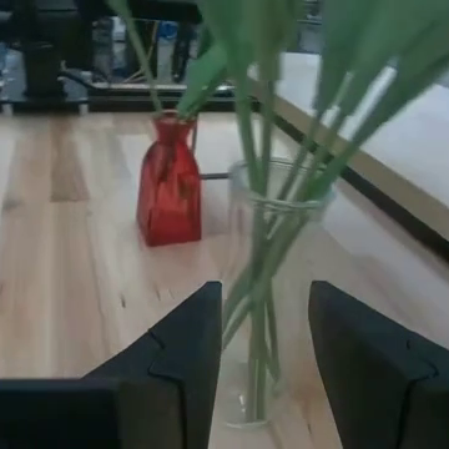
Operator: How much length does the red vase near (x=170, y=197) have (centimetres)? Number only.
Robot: 11.4
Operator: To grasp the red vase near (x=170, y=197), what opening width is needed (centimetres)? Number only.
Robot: 5.1
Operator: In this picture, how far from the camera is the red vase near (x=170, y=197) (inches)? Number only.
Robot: 13.9
